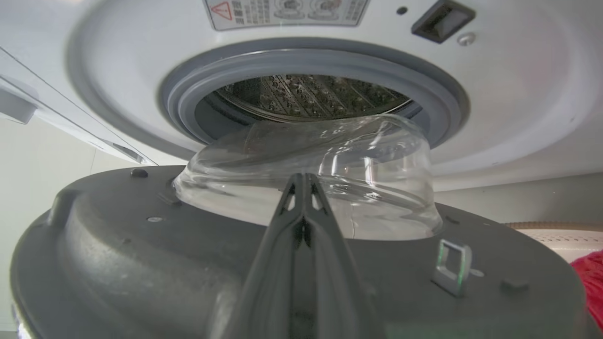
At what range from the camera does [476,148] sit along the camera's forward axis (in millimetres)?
299

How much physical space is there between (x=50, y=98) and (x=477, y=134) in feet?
1.450

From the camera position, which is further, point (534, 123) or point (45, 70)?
point (534, 123)

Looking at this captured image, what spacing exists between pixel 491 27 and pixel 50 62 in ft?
0.898

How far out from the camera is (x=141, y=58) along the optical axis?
6.48 inches

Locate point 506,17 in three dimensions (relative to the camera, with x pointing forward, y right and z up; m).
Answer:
(0.113, 0.106, 0.077)

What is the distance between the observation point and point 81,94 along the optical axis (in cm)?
20.0

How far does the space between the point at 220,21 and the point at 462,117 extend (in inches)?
9.20

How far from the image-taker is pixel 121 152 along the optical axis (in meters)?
0.404

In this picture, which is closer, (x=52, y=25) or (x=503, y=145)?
(x=52, y=25)

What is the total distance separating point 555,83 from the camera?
0.514 ft

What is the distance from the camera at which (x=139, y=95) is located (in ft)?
0.716

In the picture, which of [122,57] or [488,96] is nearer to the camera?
[122,57]

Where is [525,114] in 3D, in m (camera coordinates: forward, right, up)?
(0.207, 0.209, 0.050)

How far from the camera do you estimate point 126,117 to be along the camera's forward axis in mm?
270

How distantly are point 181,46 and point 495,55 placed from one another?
0.204 meters

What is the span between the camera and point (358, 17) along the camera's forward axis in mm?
125
